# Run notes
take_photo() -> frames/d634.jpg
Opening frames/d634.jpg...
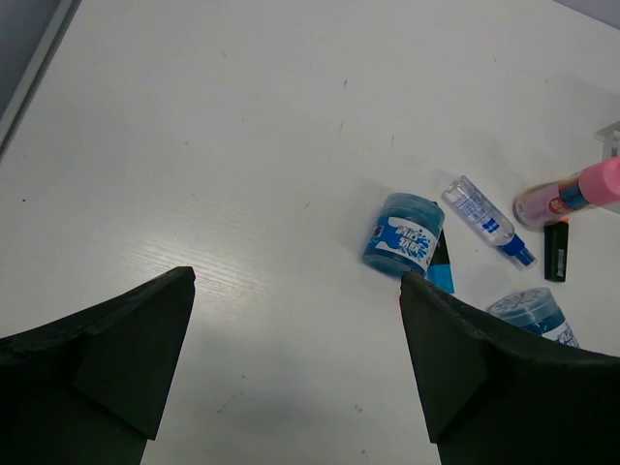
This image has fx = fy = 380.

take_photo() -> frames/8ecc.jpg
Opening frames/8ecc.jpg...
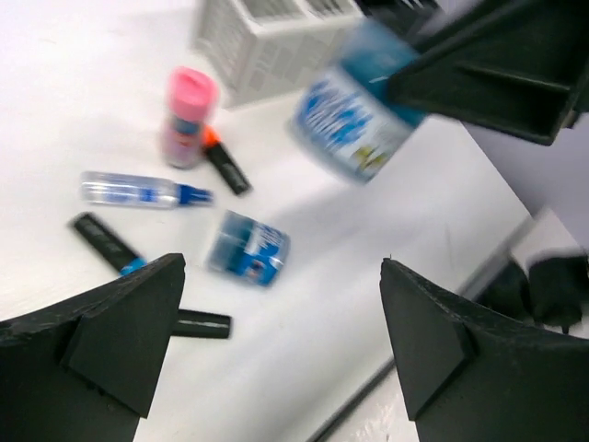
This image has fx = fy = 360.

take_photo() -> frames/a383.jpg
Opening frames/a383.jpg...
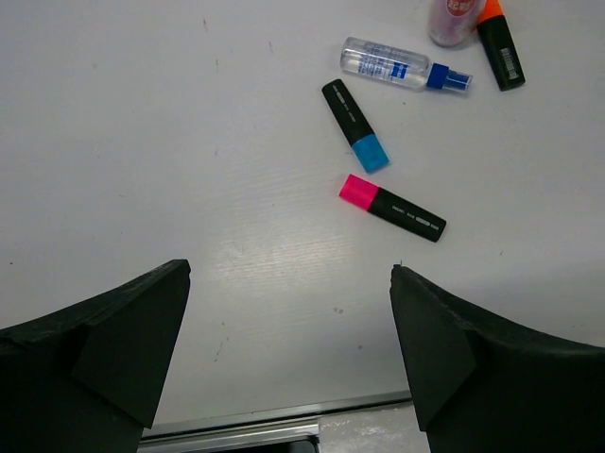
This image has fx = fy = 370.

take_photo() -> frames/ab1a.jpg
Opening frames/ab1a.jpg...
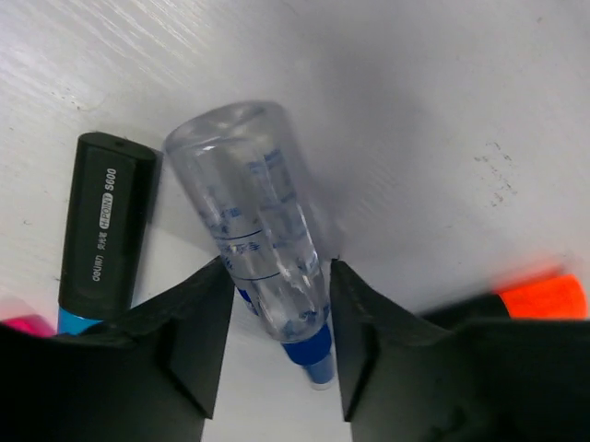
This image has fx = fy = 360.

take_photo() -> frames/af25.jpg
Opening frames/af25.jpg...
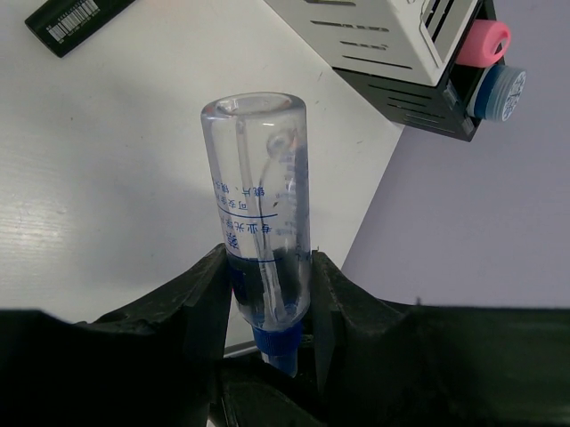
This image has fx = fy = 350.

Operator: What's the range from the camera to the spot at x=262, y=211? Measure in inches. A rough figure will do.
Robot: 4
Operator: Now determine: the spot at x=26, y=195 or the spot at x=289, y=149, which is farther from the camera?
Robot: spot at x=26, y=195
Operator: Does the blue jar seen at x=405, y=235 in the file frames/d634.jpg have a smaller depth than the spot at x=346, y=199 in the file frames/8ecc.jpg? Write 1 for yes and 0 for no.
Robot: 1
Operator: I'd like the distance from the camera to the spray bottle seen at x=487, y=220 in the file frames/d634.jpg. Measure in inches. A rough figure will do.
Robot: 17
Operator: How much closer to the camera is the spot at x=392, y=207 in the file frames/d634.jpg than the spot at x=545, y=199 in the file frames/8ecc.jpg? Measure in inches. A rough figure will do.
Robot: 13
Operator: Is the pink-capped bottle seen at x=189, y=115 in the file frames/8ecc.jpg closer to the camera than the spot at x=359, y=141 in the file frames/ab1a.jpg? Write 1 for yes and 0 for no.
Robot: 0
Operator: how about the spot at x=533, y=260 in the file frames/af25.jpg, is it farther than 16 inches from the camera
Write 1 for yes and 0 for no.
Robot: 1
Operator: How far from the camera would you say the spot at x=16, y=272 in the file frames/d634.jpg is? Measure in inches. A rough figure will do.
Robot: 13
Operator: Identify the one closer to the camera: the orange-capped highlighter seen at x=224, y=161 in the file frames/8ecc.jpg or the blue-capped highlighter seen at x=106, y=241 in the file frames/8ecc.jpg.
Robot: blue-capped highlighter
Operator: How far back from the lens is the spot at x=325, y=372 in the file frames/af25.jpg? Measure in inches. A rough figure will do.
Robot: 4
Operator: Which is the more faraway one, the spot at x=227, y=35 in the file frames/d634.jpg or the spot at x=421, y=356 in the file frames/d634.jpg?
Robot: spot at x=227, y=35 in the file frames/d634.jpg
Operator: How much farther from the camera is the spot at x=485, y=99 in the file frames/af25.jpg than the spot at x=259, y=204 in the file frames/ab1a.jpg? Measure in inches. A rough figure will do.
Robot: 12
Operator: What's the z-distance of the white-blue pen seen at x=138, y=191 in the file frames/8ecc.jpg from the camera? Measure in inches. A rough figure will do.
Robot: 15
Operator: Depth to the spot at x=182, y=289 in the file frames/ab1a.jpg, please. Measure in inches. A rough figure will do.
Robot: 4
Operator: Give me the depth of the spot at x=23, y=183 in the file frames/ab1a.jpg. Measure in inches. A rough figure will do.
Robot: 5
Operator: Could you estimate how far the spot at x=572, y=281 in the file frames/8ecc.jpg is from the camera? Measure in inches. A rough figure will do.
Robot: 17
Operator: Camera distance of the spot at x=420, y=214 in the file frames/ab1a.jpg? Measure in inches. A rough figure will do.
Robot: 6
